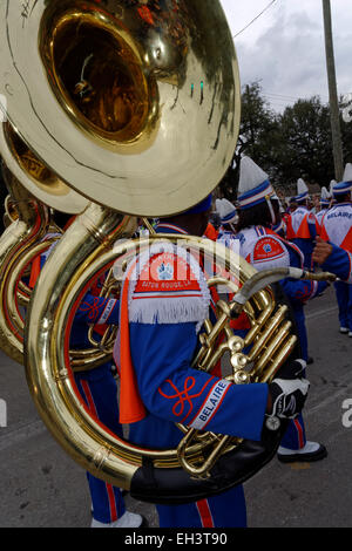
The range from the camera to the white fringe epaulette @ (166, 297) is 1.74 metres.
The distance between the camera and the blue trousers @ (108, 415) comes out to 2.68 metres.
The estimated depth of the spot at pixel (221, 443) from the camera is 1.79 metres.
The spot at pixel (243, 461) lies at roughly 1.78 metres from the camera.
